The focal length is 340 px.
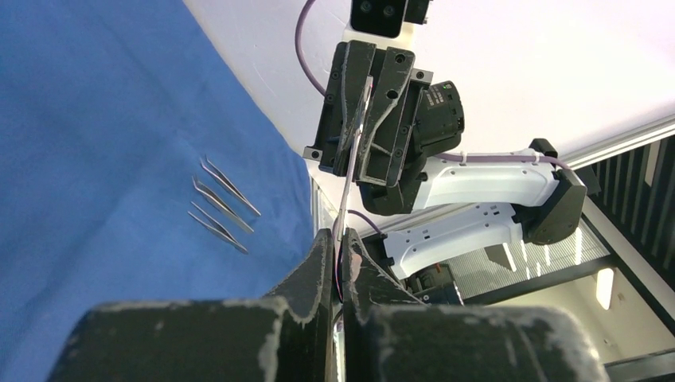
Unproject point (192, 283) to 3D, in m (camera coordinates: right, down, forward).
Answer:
(-0.147, 0.090, 0.335)

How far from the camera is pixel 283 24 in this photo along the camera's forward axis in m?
0.607

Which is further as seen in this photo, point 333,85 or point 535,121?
point 535,121

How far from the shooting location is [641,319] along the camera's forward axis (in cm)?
309.1

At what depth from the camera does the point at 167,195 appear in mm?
349

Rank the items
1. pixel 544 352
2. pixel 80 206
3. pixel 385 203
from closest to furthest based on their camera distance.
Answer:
pixel 544 352
pixel 80 206
pixel 385 203

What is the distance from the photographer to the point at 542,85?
71.0 cm

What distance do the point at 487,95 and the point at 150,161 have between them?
641 millimetres

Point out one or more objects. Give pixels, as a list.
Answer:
- instrument (350, 171)

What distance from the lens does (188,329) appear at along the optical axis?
3.2cm

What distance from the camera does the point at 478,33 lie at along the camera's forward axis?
629 millimetres

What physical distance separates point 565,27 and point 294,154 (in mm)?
581

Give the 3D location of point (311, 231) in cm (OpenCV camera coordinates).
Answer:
(-6.1, 7.8, 67.2)

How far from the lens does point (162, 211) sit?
335 mm

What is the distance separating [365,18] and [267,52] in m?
0.418

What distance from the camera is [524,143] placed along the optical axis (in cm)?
80.3

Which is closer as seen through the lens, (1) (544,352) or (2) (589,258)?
(1) (544,352)

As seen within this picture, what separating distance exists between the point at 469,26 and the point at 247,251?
54.5 centimetres
